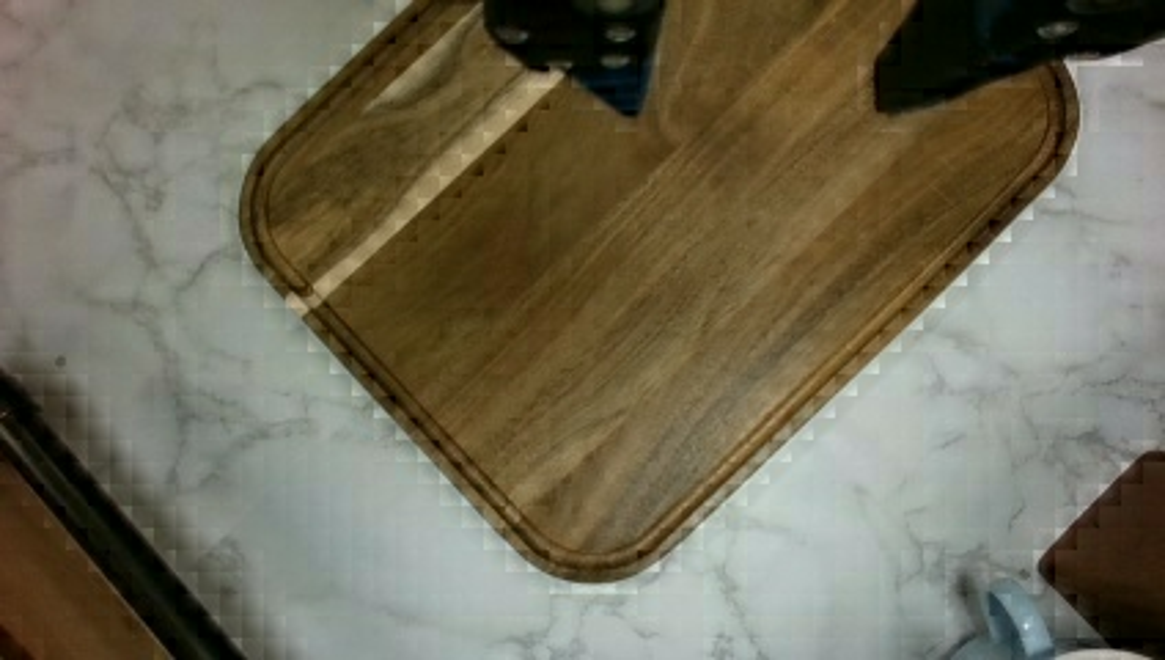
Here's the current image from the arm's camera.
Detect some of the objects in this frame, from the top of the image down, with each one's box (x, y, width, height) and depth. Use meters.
wooden cutting board: [242, 0, 835, 580], 0.450 m
brown wooden board: [1039, 451, 126, 206], 0.410 m
brown wooden board: [0, 459, 170, 201], 0.392 m

